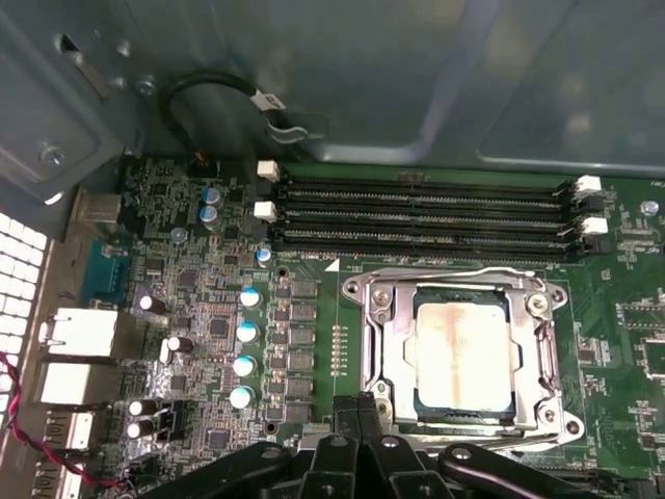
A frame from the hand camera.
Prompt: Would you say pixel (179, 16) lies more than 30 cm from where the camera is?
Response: nope

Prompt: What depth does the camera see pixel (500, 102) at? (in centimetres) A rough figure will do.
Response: 16

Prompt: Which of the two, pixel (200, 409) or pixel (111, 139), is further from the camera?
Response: pixel (200, 409)

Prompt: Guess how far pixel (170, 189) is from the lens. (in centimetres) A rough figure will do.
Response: 20

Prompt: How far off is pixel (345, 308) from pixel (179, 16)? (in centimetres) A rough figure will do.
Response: 13

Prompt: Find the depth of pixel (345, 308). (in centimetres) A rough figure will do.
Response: 18

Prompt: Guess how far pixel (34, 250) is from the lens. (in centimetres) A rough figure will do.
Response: 15

